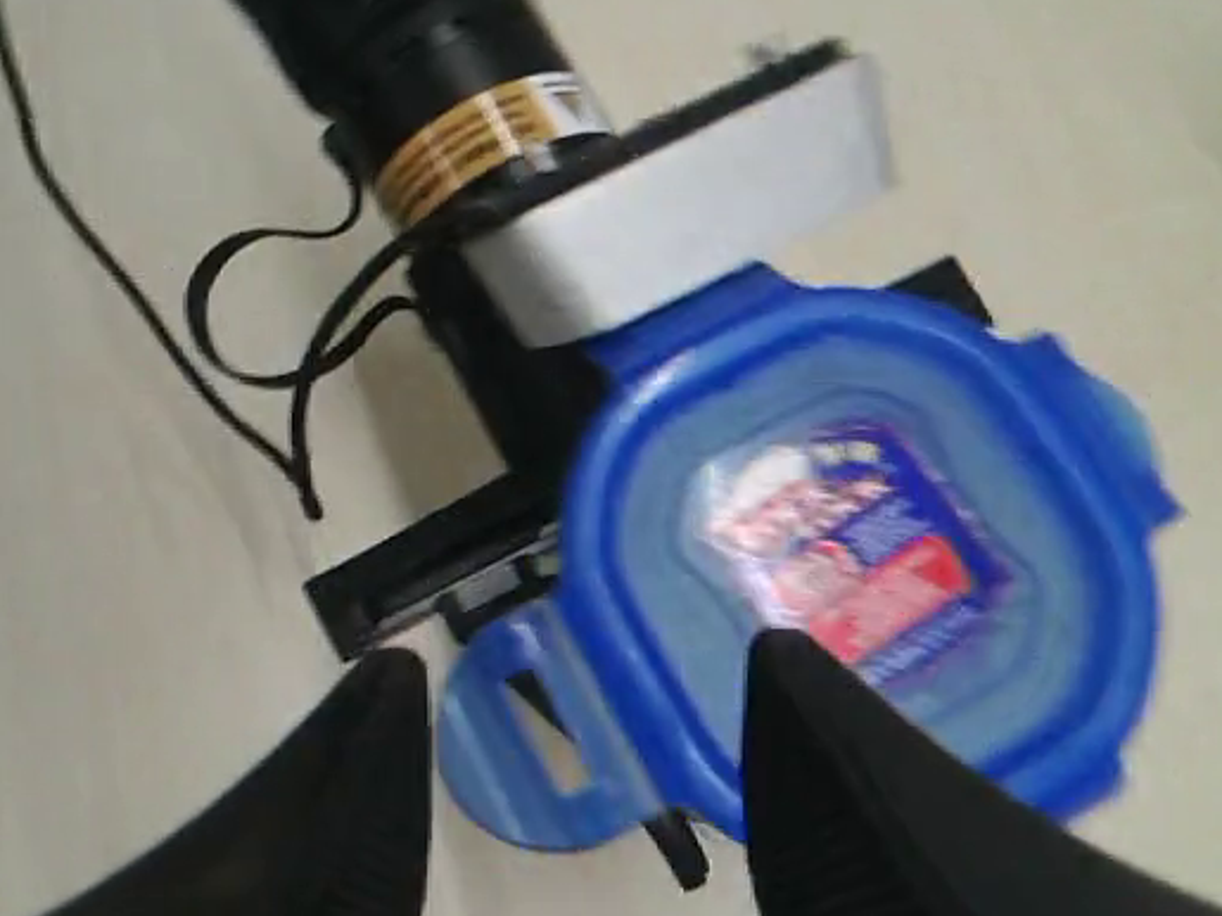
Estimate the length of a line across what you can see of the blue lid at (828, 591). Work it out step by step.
Physical size ≈ 9.5 cm
Opposite edges: (564, 541), (1151, 654)
Size in the image = √((1151 − 564)² + (654 − 541)²) = 598 px
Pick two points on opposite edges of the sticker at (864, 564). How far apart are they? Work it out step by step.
Physical size ≈ 4.4 cm
Opposite edges: (755, 455), (949, 649)
Size in the image = √((949 − 755)² + (649 − 455)²) = 274 px
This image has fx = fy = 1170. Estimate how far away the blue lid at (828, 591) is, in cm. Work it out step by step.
Distance from the camera = focal length × physical size / size in the image = 1170 × 9.5 / 598 = 18.6 cm
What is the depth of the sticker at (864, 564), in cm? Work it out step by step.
Distance from the camera = focal length × physical size / size in the image = 1170 × 4.4 / 274 = 18.8 cm
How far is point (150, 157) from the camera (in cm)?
44.0
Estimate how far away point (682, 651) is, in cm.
18.5
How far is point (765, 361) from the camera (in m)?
0.20
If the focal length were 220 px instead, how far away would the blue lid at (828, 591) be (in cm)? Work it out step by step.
Distance from the camera = focal length × physical size / size in the image = 220 × 9.5 / 598 = 3.5 cm
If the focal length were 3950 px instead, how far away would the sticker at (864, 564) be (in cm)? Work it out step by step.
Distance from the camera = focal length × physical size / size in the image = 3950 × 4.4 / 274 = 63.4 cm
